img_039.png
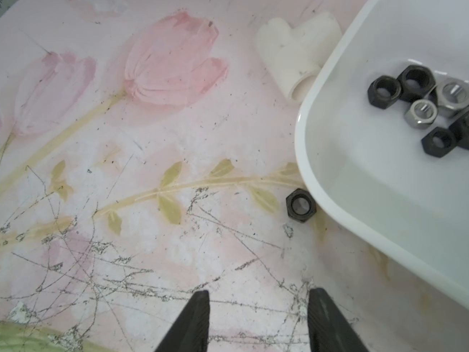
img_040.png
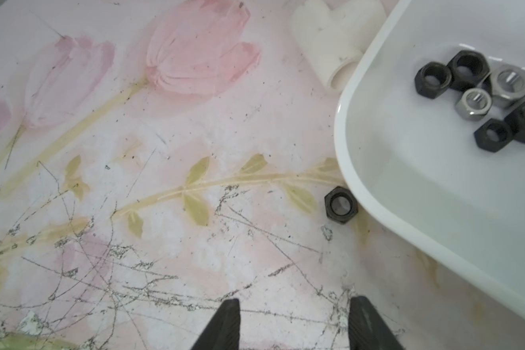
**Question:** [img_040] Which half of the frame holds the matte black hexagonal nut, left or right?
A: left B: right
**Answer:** B

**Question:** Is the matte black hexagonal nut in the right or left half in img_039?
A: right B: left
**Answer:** A

